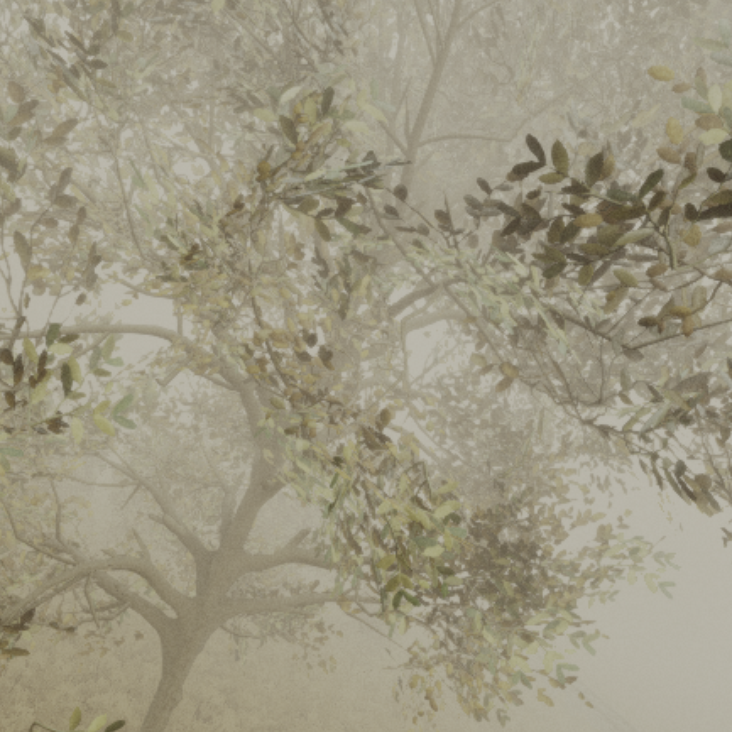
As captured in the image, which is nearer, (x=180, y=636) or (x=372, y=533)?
(x=372, y=533)

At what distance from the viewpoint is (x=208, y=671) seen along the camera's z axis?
44.5 feet

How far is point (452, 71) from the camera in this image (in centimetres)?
878

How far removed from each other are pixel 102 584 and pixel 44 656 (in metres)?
4.31

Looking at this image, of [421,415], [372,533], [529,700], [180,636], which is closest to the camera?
[421,415]

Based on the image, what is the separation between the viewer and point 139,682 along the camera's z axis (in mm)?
11619

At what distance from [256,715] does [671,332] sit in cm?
1221

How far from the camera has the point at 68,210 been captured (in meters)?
6.34

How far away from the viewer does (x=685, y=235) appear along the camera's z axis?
8.41 feet

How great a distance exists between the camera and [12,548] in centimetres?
695

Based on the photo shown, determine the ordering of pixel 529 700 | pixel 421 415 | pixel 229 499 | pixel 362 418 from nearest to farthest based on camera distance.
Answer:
pixel 362 418, pixel 421 415, pixel 229 499, pixel 529 700

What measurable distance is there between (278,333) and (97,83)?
256 cm

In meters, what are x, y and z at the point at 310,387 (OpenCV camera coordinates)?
(-0.48, 0.21, 4.69)

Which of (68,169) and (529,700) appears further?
(529,700)

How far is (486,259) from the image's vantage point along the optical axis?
565cm

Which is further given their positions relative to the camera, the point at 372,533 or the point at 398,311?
the point at 398,311
